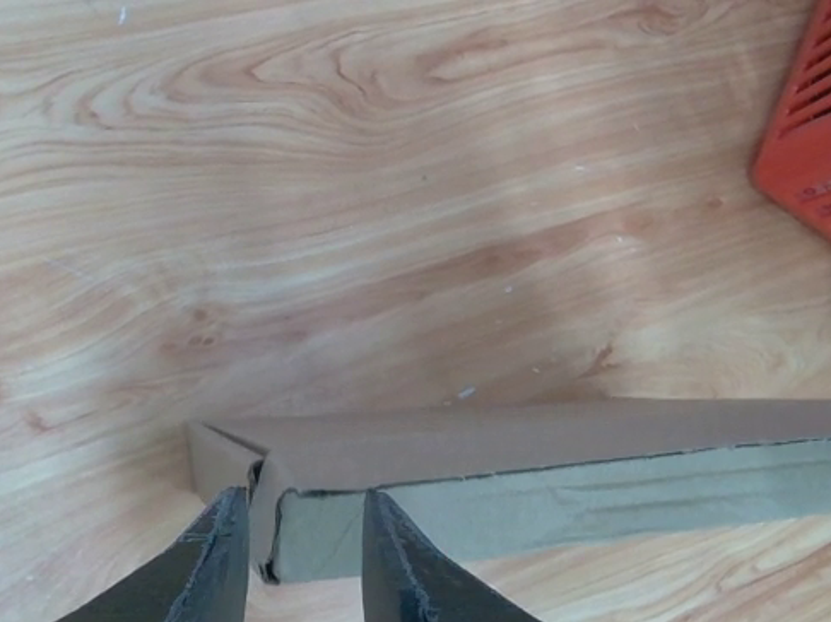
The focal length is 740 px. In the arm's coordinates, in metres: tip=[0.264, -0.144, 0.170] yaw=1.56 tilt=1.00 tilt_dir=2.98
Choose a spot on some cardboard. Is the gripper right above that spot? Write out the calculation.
Cardboard: at (517, 479)
Where the gripper would land: (276, 500)
Gap right in the image ≈ 0.060 m
Gap up in the image ≈ 0.006 m
Image right, in the arm's axes = (cos(yaw), sin(yaw)) = (cos(1.56), sin(1.56)) = (0.011, 1.000)
Image up, in the arm's axes = (-sin(yaw), cos(yaw)) = (-1.000, 0.011)
Move = gap right × image right + gap up × image up = 0.060 × (0.011, 1.000) + 0.006 × (-1.000, 0.011) = (-0.005, 0.060) m
New position = tip + move = (0.264, -0.144) + (-0.005, 0.060) = (0.259, -0.084) m
Length of the move = √((-0.005)² + 0.060²) = 0.060 m
Lined up (within 0.02 m)? 0.060 ≥ 0.02, so no
